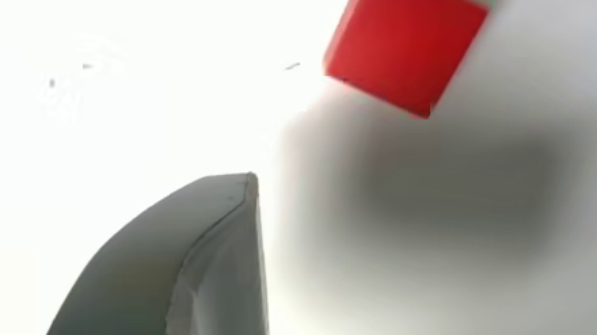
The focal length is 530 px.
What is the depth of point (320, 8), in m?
0.21
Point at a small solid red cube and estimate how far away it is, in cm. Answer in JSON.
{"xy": [406, 31], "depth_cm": 19.0}
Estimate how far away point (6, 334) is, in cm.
30.0
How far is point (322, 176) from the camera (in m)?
0.24
